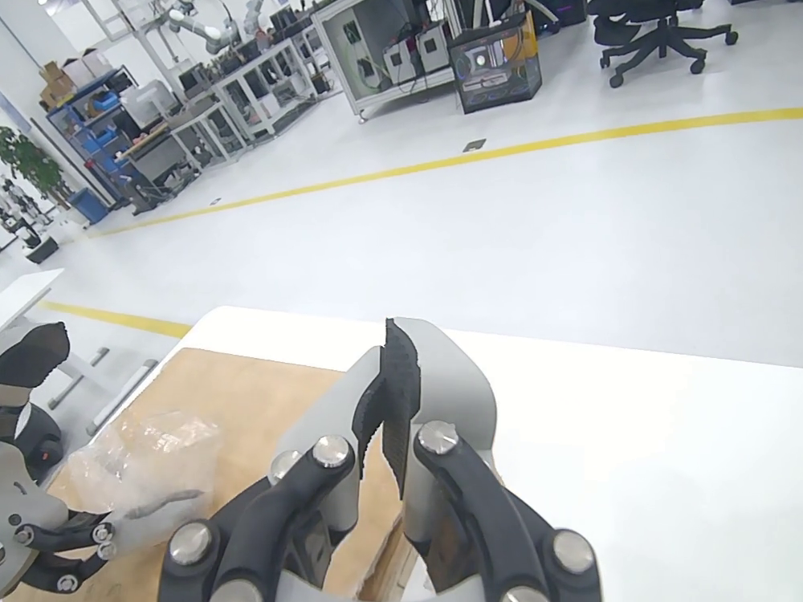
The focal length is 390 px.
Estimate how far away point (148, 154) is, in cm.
438.6
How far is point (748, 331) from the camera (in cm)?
90.4
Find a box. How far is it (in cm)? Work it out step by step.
Location: (495, 63)
Edges: (454, 73), (537, 53)
Apparent span = sqrt((537 - 454)**2 + (73 - 53)**2) = 85 px
True span ~ 50.8 cm
Distance from the camera = focal length * true span / apparent span = 390 * 50.8 / 85 = 233.1 cm
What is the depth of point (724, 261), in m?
1.049
